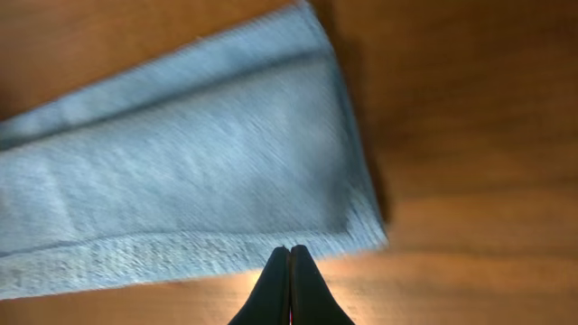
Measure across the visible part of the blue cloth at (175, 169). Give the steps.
Physical size ~ 12.4 cm
Edge pixels: (156, 60), (194, 277)
Size in pixels = sqrt((194 - 156)**2 + (277 - 60)**2) = 220 px
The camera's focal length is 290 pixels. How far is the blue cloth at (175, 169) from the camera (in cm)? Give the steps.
Distance from the camera = focal length * physical size / size in pixels = 290 * 12.4 / 220 = 16.3 cm
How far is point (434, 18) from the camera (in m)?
0.12
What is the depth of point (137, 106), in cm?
16.8
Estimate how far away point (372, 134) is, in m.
0.14
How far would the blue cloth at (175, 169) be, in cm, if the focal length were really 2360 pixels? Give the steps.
Distance from the camera = focal length * physical size / size in pixels = 2360 * 12.4 / 220 = 133.0 cm
